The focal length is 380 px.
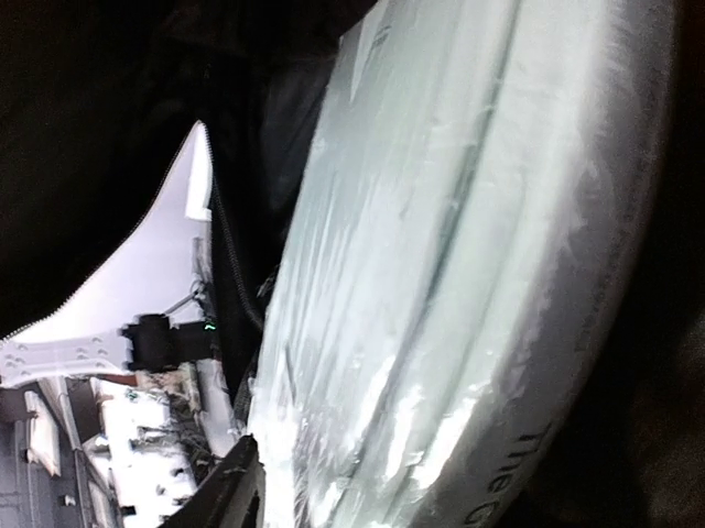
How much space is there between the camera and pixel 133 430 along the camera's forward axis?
3.020m

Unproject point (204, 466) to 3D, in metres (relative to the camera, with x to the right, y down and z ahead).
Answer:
(-1.307, 1.922, 3.062)

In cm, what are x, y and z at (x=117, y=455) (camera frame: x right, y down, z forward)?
(-215.9, 184.1, 285.6)

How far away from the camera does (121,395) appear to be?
3.261 meters

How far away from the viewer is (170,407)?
3.271 meters

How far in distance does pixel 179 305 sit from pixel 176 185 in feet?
0.800

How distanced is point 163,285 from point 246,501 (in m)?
0.703

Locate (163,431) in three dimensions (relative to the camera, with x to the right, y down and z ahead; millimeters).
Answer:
(-1705, 1599, 3084)

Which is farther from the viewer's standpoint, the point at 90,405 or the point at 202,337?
the point at 90,405

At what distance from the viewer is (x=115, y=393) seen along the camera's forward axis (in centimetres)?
324.6

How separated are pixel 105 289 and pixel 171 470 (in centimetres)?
324.3

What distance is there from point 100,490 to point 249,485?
13.535ft

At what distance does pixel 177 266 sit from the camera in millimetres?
708

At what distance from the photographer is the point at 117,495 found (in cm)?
266.7

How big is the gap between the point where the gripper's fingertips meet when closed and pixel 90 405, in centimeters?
121.5

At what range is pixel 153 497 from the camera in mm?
2826

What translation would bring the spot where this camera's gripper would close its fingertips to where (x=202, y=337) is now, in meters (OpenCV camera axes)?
(-0.205, 0.055, 0.427)

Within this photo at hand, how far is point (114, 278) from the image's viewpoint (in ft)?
2.038

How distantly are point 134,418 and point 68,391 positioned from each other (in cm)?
283.5

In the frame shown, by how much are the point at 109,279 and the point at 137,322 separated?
0.213m

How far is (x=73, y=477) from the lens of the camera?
2.671 meters
